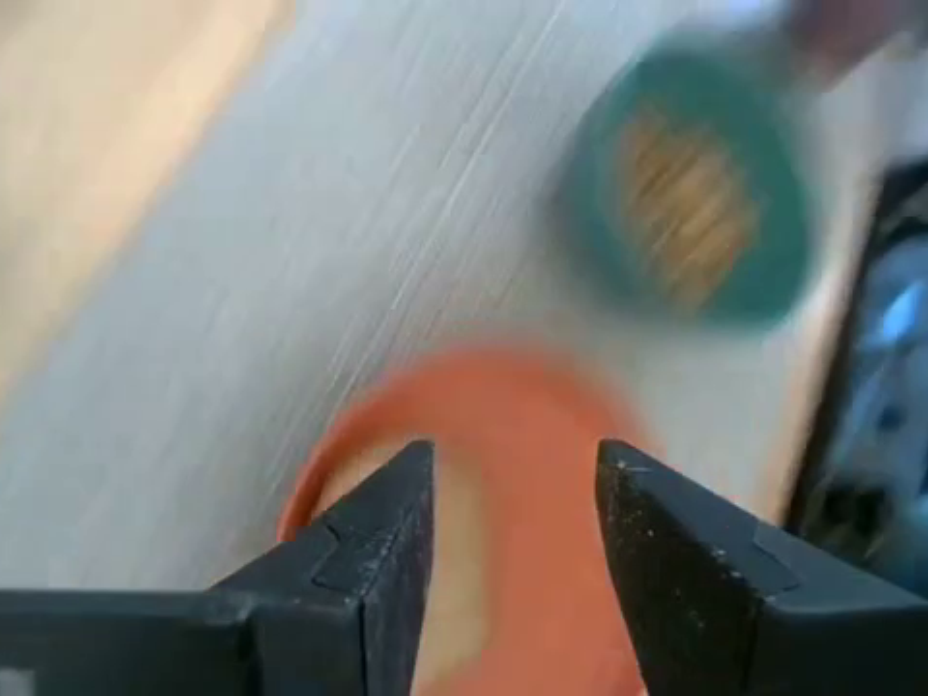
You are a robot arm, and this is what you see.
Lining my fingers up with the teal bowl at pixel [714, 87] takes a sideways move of 128 millimetres right.
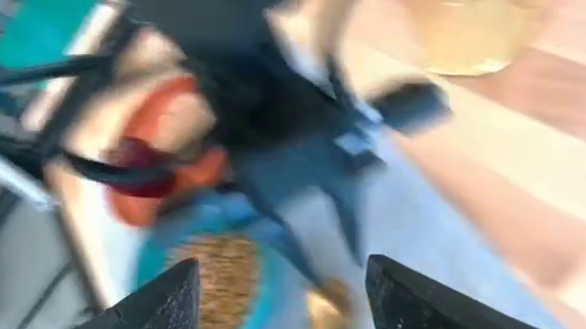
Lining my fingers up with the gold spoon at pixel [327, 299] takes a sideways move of 52 millimetres right.
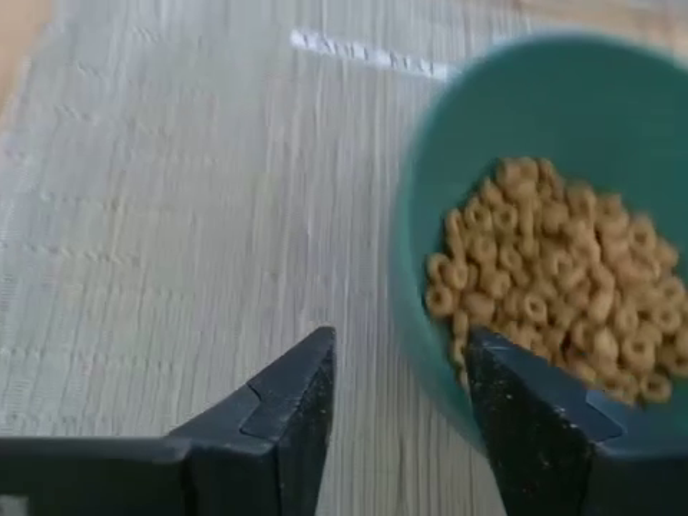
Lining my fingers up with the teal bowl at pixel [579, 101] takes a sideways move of 75 millimetres right.
